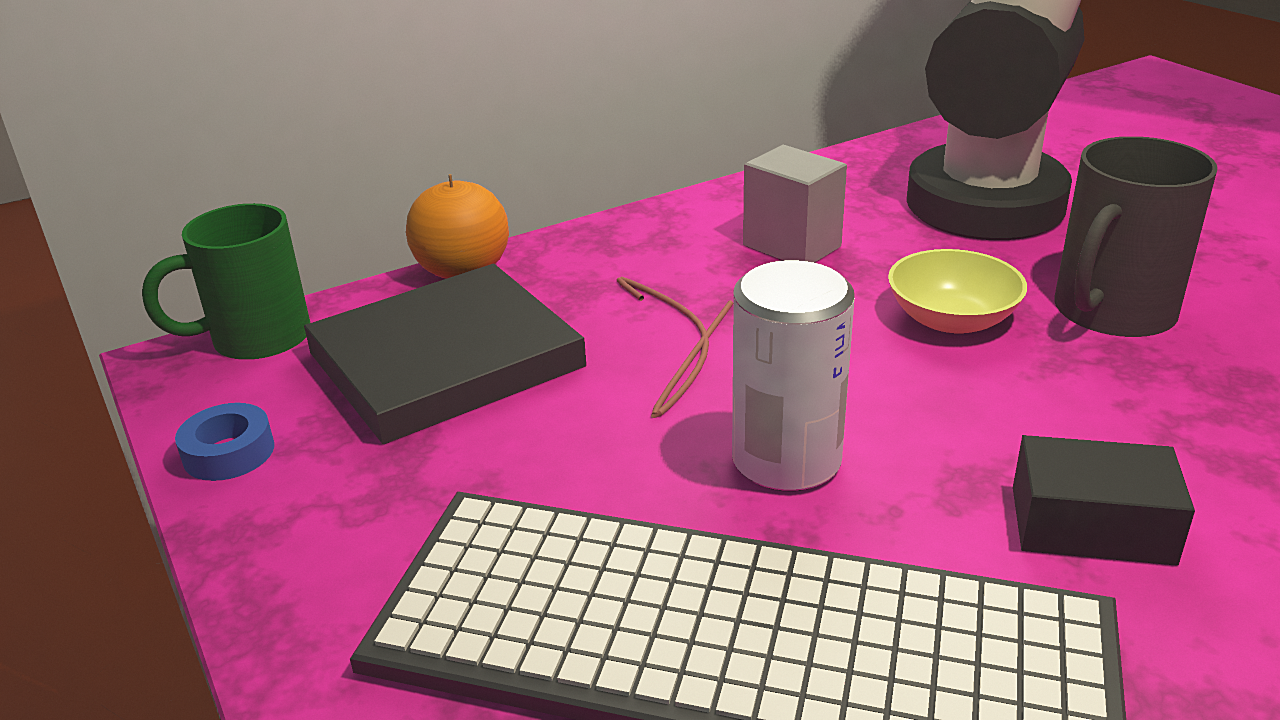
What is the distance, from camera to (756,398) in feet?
2.070

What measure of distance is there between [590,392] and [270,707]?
0.968ft

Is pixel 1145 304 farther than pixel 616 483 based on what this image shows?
Yes

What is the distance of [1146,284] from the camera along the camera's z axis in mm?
765

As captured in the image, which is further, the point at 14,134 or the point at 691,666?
the point at 14,134

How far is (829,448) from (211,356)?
0.450 metres

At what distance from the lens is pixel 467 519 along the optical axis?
0.628 meters

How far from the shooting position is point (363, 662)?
0.550 meters

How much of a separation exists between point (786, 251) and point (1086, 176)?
0.229 meters

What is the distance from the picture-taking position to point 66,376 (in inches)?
82.79

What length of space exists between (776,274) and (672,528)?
0.152 meters

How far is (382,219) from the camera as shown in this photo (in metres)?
1.110

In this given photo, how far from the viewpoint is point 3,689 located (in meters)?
1.476

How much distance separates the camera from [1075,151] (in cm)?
105.7

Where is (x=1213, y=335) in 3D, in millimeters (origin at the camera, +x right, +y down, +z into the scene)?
(398, -17, 786)

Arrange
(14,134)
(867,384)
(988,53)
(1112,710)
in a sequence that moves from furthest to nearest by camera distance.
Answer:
(14,134)
(988,53)
(867,384)
(1112,710)

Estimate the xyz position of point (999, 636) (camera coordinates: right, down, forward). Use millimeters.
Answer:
(172, 133, 542)
